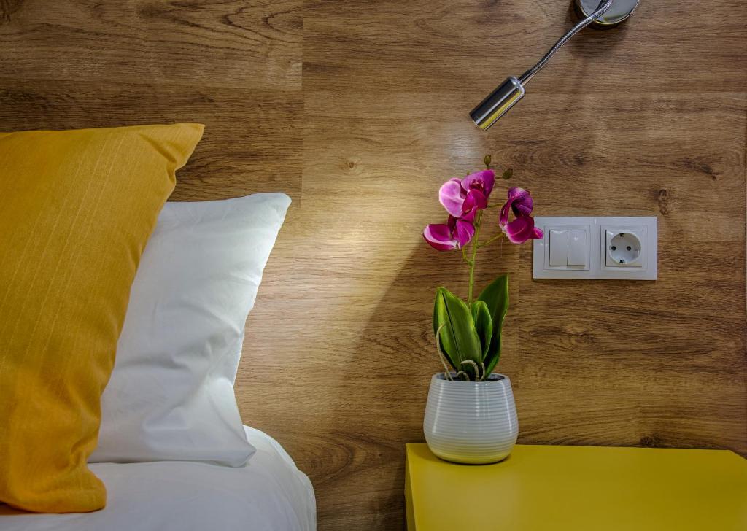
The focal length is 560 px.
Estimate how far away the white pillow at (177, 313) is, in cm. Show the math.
Edges: (209, 201), (170, 460)
Real size ≈ 36.2 cm
Size in pixels = √((209 − 170)² + (460 − 201)²) = 262 px
Distance from the camera = focal length × real size / size in pixels = 560 × 36.2 / 262 = 77.4 cm
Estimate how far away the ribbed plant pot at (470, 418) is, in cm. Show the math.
Edges: (422, 421), (518, 421)
Real size ≈ 14.2 cm
Size in pixels = 518 − 422 = 96 px
Distance from the camera = focal length × real size / size in pixels = 560 × 14.2 / 96 = 82.8 cm
